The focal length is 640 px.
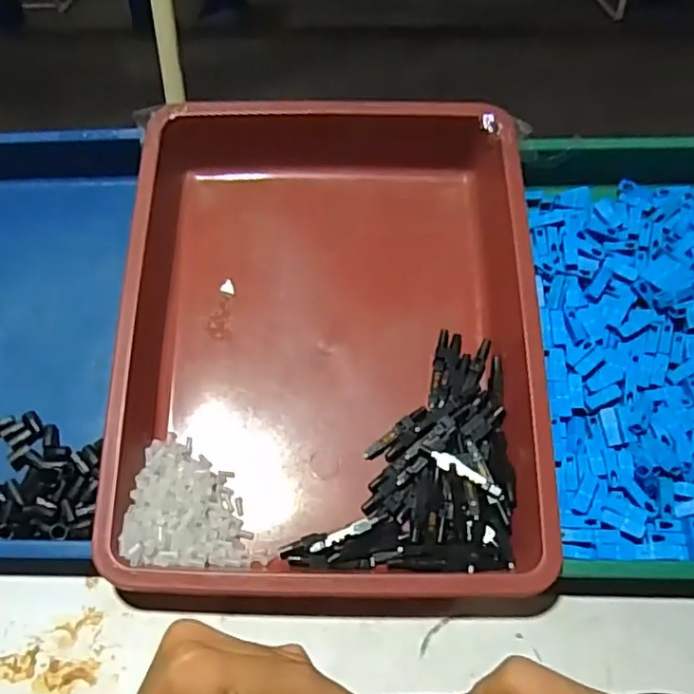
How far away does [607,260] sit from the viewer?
0.485 meters

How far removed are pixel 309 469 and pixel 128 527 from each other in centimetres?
12.4

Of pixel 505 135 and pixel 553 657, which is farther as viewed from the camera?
pixel 505 135

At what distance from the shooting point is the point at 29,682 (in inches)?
12.83

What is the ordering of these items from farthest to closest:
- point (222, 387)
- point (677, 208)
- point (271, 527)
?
point (677, 208) → point (222, 387) → point (271, 527)

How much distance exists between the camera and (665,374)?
454mm

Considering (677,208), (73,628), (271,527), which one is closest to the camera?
(73,628)

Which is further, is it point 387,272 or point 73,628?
point 387,272

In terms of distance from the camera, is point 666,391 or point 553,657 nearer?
point 553,657

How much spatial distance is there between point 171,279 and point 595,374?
306 mm

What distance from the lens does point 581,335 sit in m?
0.457

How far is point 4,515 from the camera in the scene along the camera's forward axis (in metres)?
0.386

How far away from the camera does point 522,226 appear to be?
45.3 cm

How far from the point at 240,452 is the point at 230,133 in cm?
24.6

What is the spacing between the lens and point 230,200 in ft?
1.687

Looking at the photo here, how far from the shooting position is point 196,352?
0.454 m

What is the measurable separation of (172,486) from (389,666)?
0.557 ft

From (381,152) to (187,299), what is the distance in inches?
7.53

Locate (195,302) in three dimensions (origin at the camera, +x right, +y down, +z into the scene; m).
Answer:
(-0.112, -0.031, 0.470)

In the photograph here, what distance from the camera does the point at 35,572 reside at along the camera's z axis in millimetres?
371

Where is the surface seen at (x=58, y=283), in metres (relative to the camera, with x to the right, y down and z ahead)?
(-0.220, -0.047, 0.484)

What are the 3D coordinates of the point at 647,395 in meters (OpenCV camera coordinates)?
(0.200, 0.034, 0.441)

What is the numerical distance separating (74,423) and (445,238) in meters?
0.301
